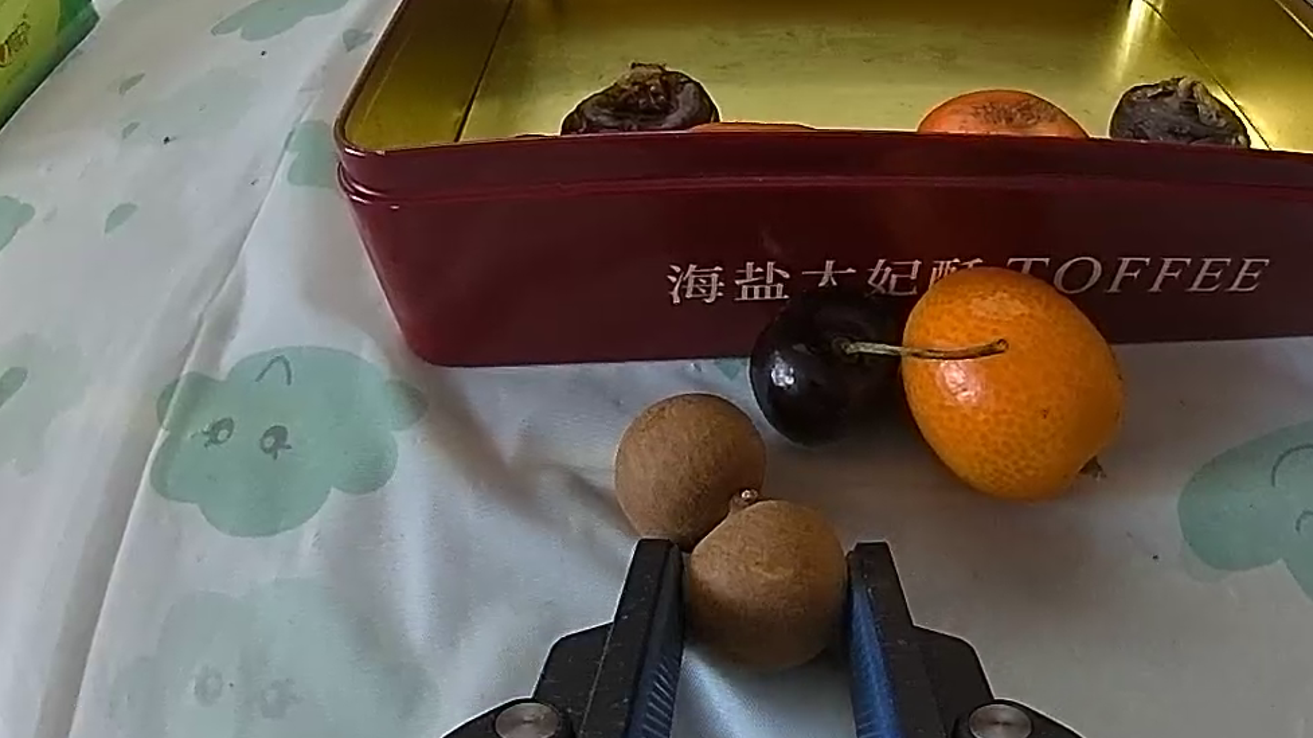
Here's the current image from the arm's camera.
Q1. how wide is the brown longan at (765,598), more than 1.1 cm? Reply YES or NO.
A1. YES

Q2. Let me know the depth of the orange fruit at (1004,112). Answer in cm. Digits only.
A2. 16.1

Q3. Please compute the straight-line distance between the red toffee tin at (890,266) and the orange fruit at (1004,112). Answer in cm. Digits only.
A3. 4.7

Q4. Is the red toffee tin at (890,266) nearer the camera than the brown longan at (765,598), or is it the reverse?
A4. brown longan

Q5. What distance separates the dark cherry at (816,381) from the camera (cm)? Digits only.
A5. 13.2

